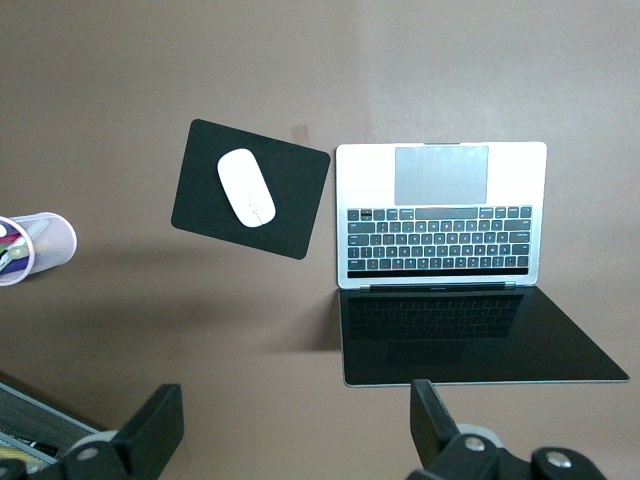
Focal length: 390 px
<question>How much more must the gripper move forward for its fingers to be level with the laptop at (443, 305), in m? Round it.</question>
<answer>about 0.38 metres</answer>
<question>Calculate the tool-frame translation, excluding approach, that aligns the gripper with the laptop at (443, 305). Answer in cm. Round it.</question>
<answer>18 centimetres right; 6 centimetres down</answer>
